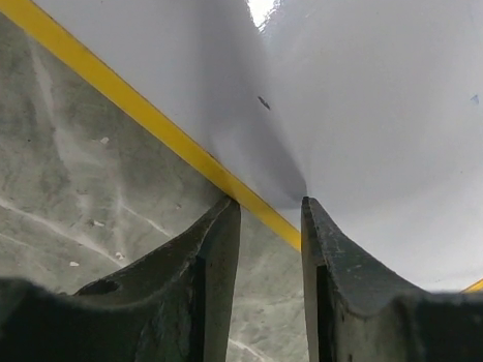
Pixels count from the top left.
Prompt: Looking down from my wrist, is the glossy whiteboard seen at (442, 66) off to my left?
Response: no

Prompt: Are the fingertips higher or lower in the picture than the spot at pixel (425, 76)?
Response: lower

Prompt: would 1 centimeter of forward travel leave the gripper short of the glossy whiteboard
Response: yes

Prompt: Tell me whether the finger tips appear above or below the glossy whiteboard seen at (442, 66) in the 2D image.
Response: below

